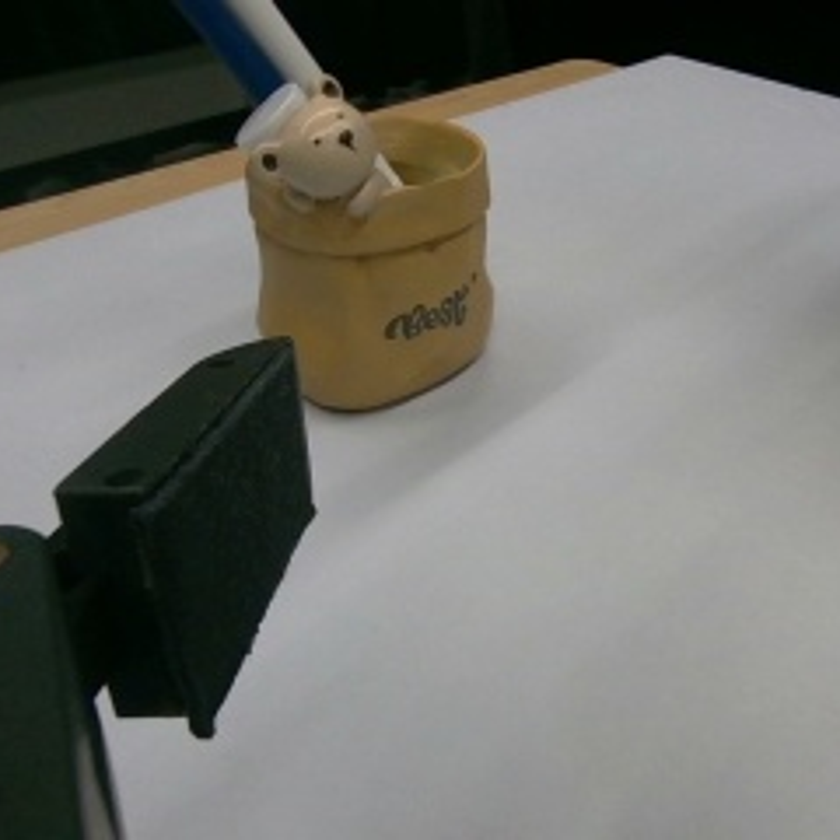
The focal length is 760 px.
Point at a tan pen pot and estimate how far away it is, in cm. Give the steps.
Pixel: (376, 285)
Endpoints: (265, 272), (485, 252)
Span in pixels = sqrt((485 - 265)^2 + (272 - 252)^2) = 221 px
Physical span ≈ 7.3 cm
Depth = focal length * physical span / span in pixels = 760 * 7.3 / 221 = 25.1 cm
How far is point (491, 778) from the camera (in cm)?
17.0
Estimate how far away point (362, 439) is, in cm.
25.8
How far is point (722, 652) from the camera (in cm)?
19.6
